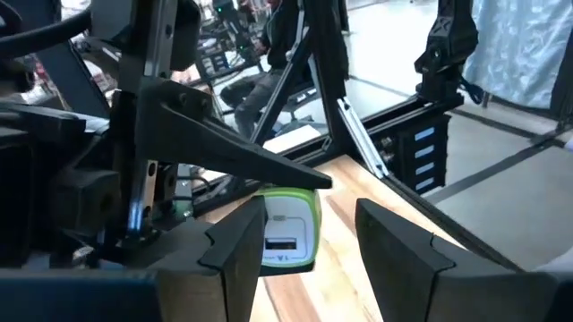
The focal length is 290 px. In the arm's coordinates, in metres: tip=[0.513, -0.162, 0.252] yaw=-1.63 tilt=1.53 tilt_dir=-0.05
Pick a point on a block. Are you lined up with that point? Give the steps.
Block: pixel (288, 227)
Where the gripper would land if lowered straight down: (314, 213)
Gap right in the image ≈ -0.011 m
Gap up in the image ≈ -0.005 m
Image right, in the arm's axes = (cos(yaw), sin(yaw)) = (cos(-1.63), sin(-1.63)) = (-0.059, -0.998)
Image up, in the arm's axes = (-sin(yaw), cos(yaw)) = (0.998, -0.059)
Move = gap right × image right + gap up × image up = -0.011 × (-0.059, -0.998) + (-0.005) × (0.998, -0.059) = (-0.004, 0.011) m
New position = tip + move = (0.513, -0.162) + (-0.004, 0.011) = (0.509, -0.151) m
Length of the move = √((-0.004)² + 0.011²) = 0.012 m
Lined up (within 0.02 m)? 0.012 < 0.02, so yes
